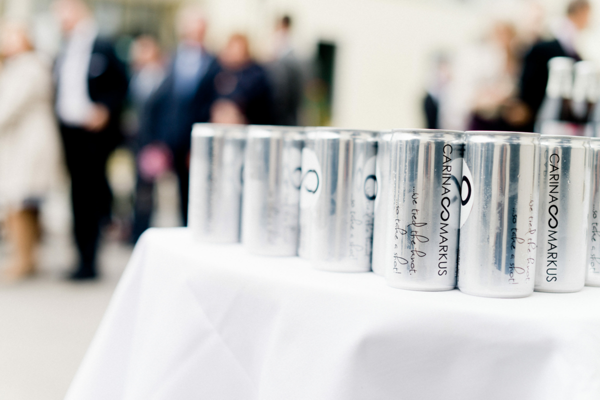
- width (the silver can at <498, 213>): 2.1in
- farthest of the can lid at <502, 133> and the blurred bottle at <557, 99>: the blurred bottle
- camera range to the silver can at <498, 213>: 22.9in
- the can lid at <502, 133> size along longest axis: 2.0in
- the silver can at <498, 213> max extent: 4.5in
